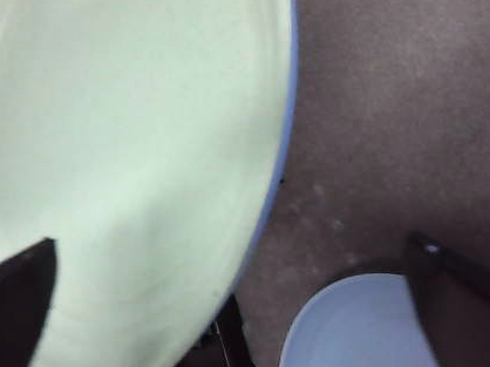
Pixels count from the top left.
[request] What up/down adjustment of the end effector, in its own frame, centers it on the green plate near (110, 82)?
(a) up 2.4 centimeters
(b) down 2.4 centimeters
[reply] a
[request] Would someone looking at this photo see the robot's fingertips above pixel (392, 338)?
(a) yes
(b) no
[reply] a
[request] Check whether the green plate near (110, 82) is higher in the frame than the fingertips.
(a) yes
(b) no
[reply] a
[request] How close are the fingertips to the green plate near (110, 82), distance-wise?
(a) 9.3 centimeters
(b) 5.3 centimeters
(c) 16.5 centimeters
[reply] a
